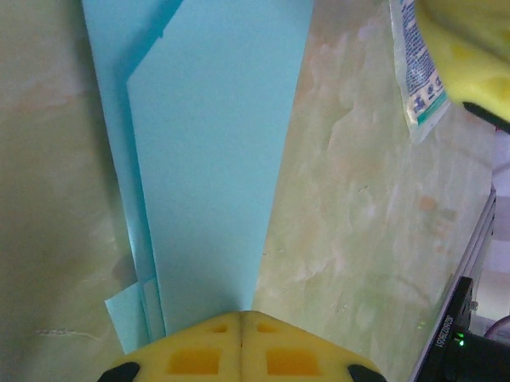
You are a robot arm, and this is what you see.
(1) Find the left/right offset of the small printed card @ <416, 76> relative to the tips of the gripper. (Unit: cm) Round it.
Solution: Right by 9 centimeters
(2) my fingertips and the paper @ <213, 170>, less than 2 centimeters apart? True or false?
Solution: False
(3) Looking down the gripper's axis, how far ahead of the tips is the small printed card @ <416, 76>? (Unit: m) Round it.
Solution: 0.12 meters
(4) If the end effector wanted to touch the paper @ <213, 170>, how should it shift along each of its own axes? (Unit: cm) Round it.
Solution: Left by 1 centimeter, up by 4 centimeters, forward by 1 centimeter
